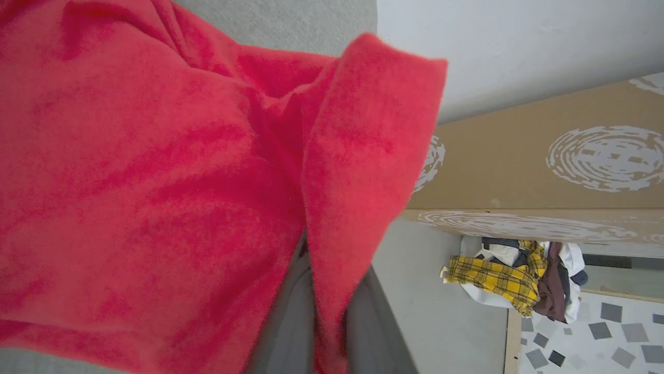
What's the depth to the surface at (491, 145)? 555 millimeters
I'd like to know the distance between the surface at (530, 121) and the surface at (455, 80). 179 millimeters
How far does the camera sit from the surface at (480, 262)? 1104 millimeters
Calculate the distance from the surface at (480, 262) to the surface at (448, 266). 134 millimeters
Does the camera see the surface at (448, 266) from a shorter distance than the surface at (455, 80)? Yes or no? no
